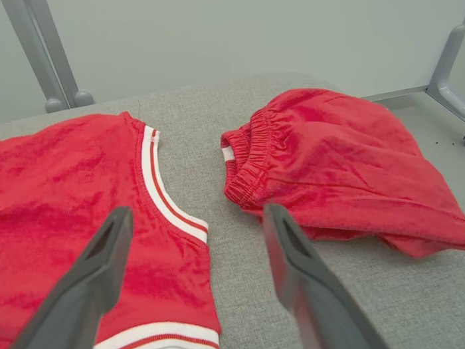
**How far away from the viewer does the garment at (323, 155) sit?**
233 mm

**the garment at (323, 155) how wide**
181 mm

